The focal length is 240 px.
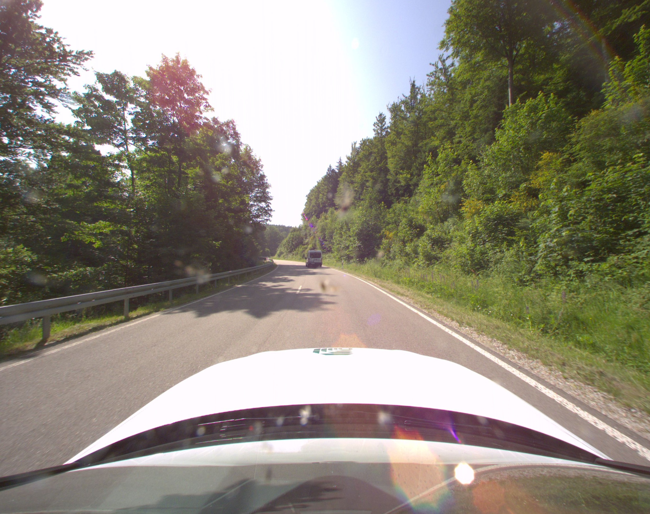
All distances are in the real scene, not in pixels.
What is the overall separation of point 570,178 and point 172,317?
1607 centimetres

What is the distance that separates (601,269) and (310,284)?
11.1 metres

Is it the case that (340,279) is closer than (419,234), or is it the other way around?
(340,279)

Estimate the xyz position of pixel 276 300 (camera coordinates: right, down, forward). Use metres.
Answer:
(-1.89, 1.58, 8.70)

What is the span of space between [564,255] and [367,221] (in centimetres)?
2744

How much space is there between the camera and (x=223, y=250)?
22.1m

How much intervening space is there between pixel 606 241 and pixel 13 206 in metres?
23.7

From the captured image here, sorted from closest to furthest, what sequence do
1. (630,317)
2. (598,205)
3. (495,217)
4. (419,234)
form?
(630,317) < (598,205) < (495,217) < (419,234)

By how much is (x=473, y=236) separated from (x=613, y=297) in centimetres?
789

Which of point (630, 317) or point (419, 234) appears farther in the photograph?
point (419, 234)

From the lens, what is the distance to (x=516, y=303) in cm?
702

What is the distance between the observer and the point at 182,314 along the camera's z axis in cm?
691

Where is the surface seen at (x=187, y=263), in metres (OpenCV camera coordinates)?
(-8.79, 0.46, 15.08)

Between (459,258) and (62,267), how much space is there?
71.2 feet

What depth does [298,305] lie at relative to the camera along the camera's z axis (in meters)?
7.89

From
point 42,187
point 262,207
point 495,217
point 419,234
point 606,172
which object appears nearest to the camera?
point 606,172

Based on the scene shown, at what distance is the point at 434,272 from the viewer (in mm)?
12066

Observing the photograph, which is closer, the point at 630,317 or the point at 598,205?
the point at 630,317

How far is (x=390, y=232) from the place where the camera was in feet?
93.3

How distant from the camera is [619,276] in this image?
613 centimetres

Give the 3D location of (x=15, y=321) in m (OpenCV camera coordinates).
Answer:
(-5.71, 1.19, 4.41)

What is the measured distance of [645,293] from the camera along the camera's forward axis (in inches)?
206

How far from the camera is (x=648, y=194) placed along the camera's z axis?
22.4 ft
